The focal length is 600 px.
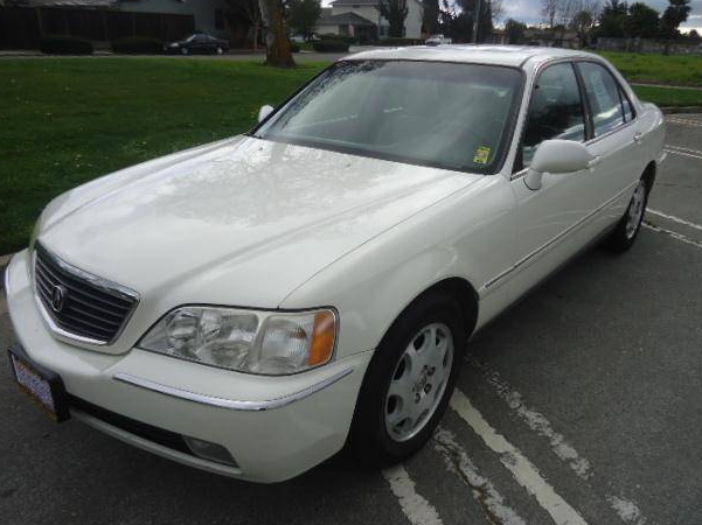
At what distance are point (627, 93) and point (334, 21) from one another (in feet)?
257

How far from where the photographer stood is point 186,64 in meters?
18.5

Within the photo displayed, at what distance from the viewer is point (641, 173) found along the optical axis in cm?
467

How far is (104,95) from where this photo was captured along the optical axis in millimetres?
11083

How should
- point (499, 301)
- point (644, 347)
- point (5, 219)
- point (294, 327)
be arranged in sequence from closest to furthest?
point (294, 327)
point (499, 301)
point (644, 347)
point (5, 219)

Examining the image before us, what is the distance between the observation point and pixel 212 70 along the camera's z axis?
674 inches

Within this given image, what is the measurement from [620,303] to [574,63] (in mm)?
1605

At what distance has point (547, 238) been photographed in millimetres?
3197

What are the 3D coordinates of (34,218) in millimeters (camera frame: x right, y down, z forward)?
(-2504, -346, 4733)

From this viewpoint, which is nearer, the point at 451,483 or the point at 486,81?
the point at 451,483

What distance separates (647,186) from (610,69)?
109 centimetres

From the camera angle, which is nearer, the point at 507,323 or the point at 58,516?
the point at 58,516

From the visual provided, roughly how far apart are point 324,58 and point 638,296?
98.2 ft

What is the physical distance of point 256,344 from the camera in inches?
72.7

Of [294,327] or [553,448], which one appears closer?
[294,327]

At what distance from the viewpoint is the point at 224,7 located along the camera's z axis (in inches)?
1836

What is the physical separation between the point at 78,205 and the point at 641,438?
2704 mm

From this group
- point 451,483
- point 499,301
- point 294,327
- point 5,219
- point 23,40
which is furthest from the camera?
point 23,40

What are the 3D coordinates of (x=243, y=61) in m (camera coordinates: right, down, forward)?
(-4.17, -7.81, 23.32)

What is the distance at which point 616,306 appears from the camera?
403 centimetres

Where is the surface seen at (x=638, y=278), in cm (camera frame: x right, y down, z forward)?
(213, 12, 451)

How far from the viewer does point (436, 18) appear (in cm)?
6921

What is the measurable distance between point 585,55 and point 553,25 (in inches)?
3050
